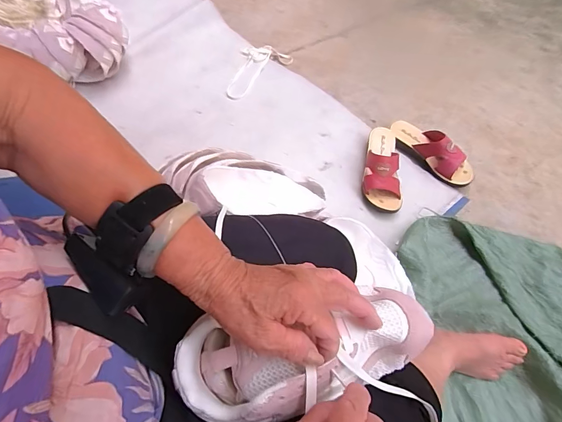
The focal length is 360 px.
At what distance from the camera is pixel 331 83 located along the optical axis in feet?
3.392

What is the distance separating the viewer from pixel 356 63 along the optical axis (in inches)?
43.18

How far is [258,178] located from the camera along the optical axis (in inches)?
23.15

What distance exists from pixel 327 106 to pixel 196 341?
2.583ft

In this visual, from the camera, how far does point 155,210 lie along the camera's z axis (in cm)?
25.8

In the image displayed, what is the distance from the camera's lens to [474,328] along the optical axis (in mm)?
666

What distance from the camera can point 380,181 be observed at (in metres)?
0.800

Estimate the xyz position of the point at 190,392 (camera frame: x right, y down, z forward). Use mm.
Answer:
(-76, 151, 296)

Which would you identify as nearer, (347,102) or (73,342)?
(73,342)

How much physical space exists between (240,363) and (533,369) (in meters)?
0.595

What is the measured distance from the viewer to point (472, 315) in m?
0.675

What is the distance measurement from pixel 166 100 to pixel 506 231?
0.926 m

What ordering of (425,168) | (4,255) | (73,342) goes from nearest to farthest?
1. (4,255)
2. (73,342)
3. (425,168)

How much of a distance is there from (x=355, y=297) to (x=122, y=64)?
106.7 cm

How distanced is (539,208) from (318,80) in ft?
2.132

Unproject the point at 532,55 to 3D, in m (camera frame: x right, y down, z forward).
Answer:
(0.769, -0.475, 1.087)

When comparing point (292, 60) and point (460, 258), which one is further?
point (292, 60)

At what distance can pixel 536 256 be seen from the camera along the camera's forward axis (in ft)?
2.420

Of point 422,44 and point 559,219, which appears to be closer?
point 559,219

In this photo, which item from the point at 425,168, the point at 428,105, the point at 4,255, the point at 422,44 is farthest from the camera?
the point at 422,44

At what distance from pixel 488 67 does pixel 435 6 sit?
359 mm

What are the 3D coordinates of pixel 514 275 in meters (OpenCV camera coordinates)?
(0.478, 0.133, 0.727)

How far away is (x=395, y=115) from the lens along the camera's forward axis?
0.964m
